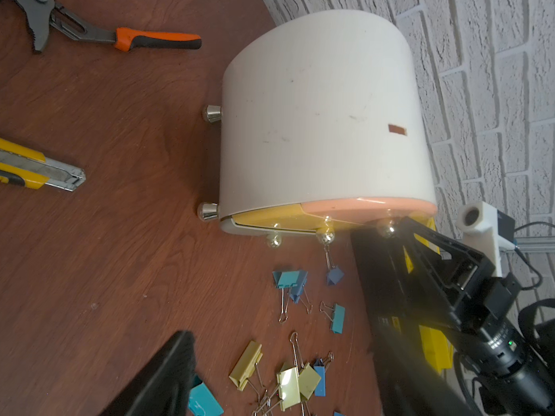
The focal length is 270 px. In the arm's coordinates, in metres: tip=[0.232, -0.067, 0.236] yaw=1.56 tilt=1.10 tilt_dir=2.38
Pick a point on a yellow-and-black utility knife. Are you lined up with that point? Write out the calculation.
Yellow-and-black utility knife: at (13, 162)
Spot straight below the gripper: (70, 289)
Gap right in the picture ~ -0.054 m
Gap up in the picture ~ 0.089 m
Picture right, in the arm's axes = (cos(yaw), sin(yaw)) = (cos(1.56), sin(1.56)) = (0.011, 1.000)
Picture up, in the arm's axes = (-sin(yaw), cos(yaw)) = (-1.000, 0.011)
Move = gap right * picture right + gap up * picture up = -0.054 * (0.011, 1.000) + 0.089 * (-1.000, 0.011) = (-0.090, -0.053) m
New position = tip + move = (0.232, -0.067) + (-0.090, -0.053) = (0.142, -0.120) m
Length of the move = sqrt((-0.090)**2 + (-0.053)**2) = 0.104 m
Lined up (within 0.02 m)? 0.104 >= 0.02, so no
